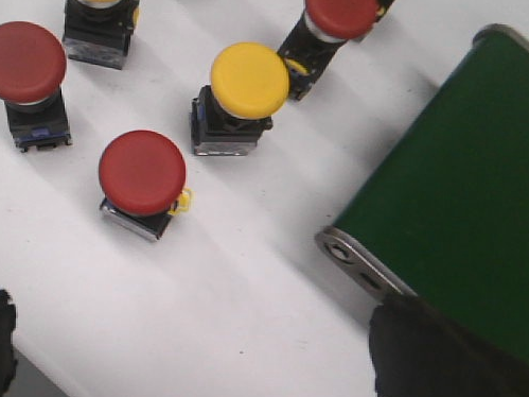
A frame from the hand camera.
Input: If the image were rotated 180 degrees in its own plane, which side of the red button at (341, 5) would the yellow button at (250, 76) be on, right or left?
Output: right
Input: If this photo were mirrored horizontally, which would appear on the left, the red button at (341, 5) or the yellow button at (250, 76)?
Output: the red button
